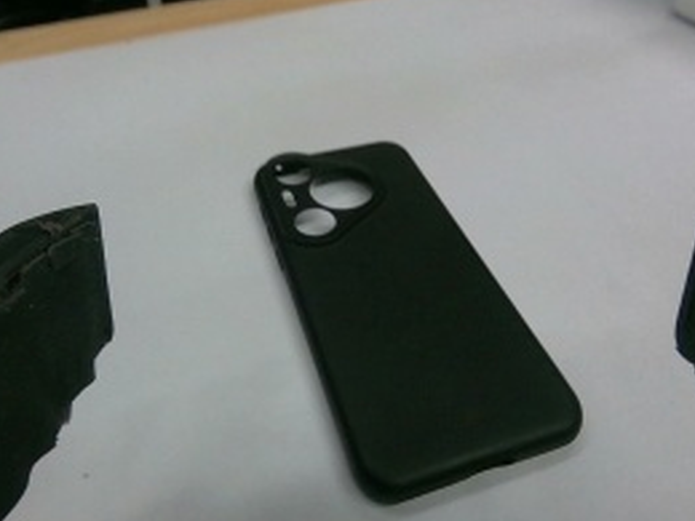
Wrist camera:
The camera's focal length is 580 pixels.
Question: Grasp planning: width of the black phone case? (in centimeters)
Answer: 7.4 centimeters

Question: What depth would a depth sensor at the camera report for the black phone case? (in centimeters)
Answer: 18.8 centimeters

